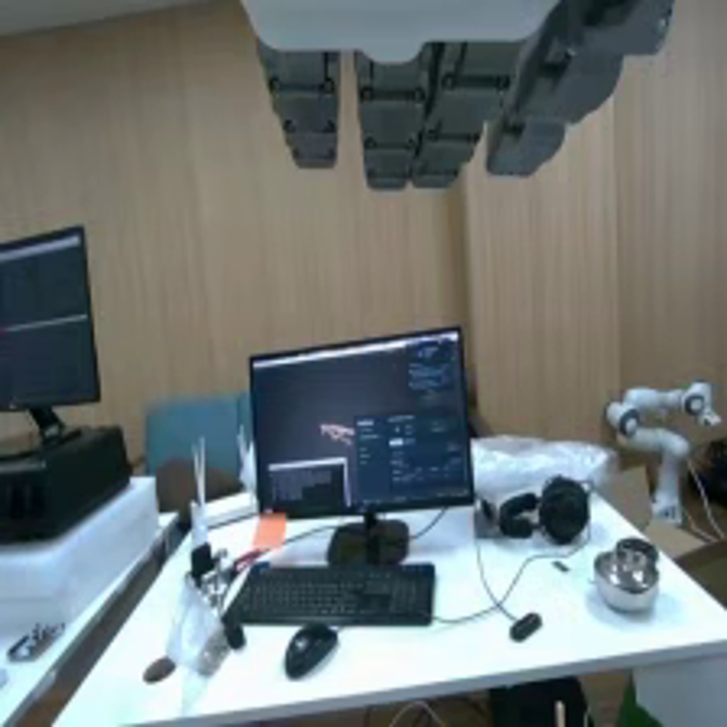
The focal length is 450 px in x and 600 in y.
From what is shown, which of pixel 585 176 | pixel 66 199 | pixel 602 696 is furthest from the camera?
pixel 66 199

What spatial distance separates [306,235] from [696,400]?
2358mm

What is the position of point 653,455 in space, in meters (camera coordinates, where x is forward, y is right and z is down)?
(2.707, 1.753, 0.437)

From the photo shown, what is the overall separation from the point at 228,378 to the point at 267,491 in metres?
1.765

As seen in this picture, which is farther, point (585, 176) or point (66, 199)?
point (66, 199)

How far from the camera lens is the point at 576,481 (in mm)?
1076

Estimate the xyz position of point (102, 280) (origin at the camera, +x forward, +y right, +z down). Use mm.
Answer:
(2731, -1645, -377)

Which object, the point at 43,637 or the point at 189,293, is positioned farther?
the point at 189,293

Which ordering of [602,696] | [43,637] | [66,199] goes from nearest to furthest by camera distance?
[43,637], [602,696], [66,199]

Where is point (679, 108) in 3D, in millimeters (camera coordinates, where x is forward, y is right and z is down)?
(2774, 1961, -1199)

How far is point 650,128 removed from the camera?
278.3cm

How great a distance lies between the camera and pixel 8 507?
3.238ft

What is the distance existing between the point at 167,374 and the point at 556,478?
7.918 feet

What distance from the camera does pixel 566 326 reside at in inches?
98.74

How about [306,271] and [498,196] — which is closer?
[498,196]

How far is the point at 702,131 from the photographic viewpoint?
278.1 cm

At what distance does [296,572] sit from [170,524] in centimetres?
60.3

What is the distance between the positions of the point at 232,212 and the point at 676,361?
9.640 ft

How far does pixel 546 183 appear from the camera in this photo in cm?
245.7

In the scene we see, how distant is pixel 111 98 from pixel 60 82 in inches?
12.29

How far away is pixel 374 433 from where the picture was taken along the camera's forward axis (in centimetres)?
110.6

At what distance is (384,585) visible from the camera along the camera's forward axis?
38.02 inches

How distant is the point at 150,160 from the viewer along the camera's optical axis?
2.691 metres
